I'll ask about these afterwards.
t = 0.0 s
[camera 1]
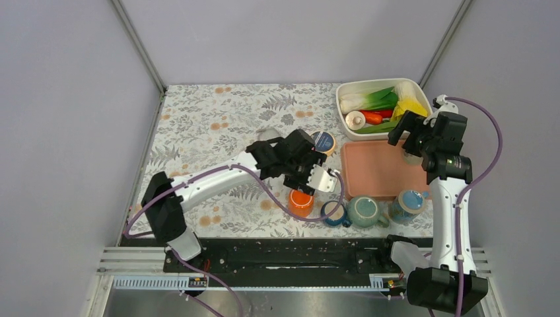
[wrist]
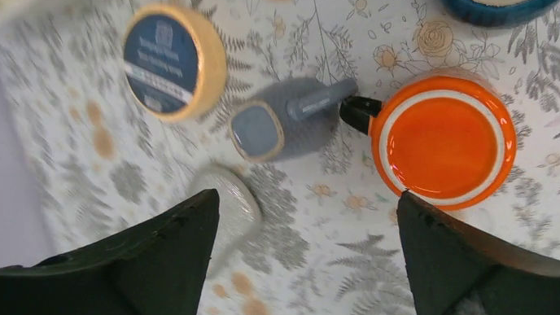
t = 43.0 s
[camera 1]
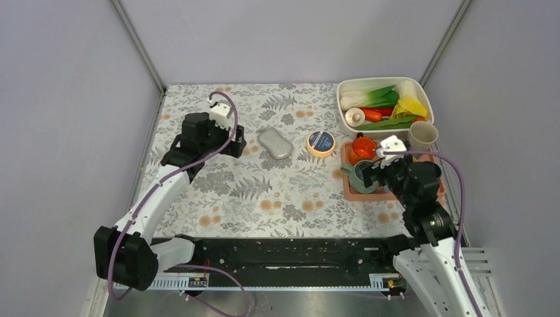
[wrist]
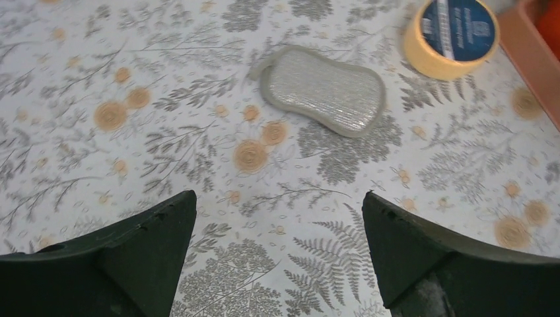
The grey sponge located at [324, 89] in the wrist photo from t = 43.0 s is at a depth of 346 millimeters.
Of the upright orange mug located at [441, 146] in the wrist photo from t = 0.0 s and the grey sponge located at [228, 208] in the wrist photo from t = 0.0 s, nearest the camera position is the upright orange mug.
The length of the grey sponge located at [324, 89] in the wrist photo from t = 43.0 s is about 158 millimeters.
